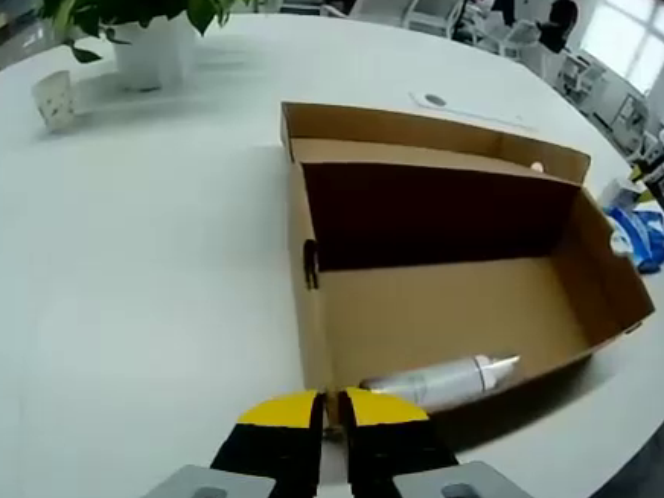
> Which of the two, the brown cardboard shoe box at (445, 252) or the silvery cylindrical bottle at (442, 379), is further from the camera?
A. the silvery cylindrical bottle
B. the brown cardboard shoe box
B
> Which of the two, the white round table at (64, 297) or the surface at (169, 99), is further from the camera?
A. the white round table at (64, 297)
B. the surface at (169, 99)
B
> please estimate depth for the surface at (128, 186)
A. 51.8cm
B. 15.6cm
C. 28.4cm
C
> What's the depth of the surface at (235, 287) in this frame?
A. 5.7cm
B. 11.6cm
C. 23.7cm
C
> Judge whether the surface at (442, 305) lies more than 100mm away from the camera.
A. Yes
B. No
A
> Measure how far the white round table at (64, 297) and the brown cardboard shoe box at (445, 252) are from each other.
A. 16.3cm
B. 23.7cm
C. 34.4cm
C
